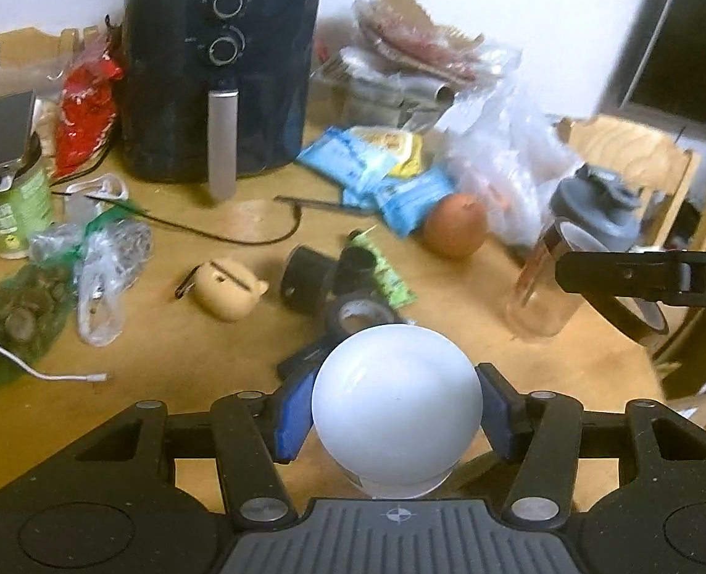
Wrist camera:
distance from camera to the spot at (262,509): 2.5 in
the spot at (87,408) or the spot at (199,351) farther away: the spot at (199,351)
the spot at (644,118) distance to camera: 44.8 in
